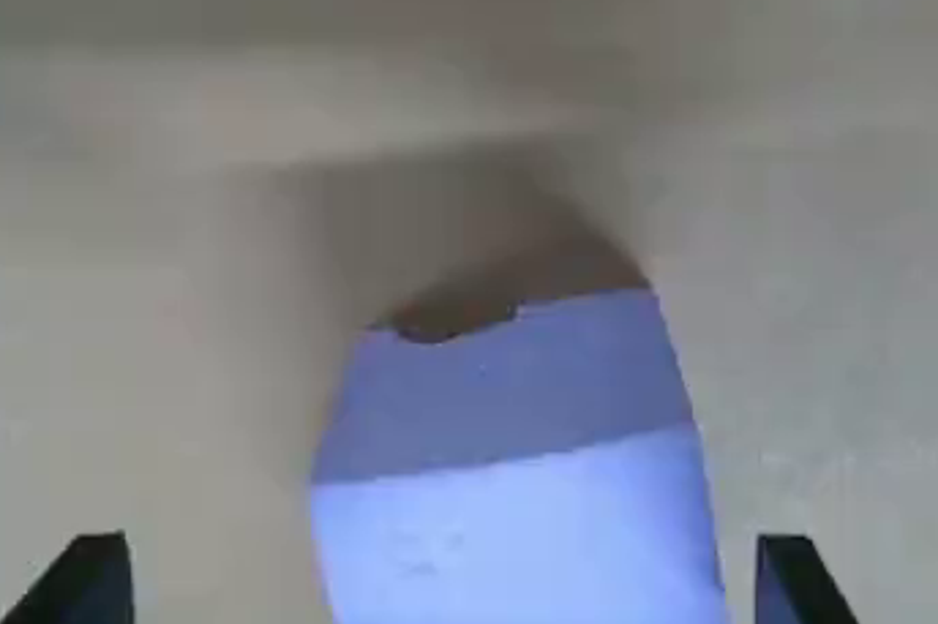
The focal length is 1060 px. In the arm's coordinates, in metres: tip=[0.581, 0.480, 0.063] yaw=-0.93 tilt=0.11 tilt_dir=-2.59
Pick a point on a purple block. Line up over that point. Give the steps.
Purple block: at (522, 562)
Where the gripper would land: (452, 543)
Error right in the picture ≈ 0.010 m
Error up in the picture ≈ 0.005 m
Picture right, in the arm's axes = (cos(yaw), sin(yaw)) = (cos(-0.93), sin(-0.93)) = (0.598, -0.802)
Picture up, in the arm's axes = (-sin(yaw), cos(yaw)) = (0.802, 0.598)
Move = error right × picture right + error up × picture up = 0.010 × (0.598, -0.802) + 0.005 × (0.802, 0.598) = (0.010, -0.005) m
Target = tip + move = (0.581, 0.480) + (0.010, -0.005) = (0.591, 0.475) m
Length of the move = √(0.010² + (-0.005)²) = 0.011 m
Lined up before the move (within 0.02 m)? 0.011 < 0.02, so yes
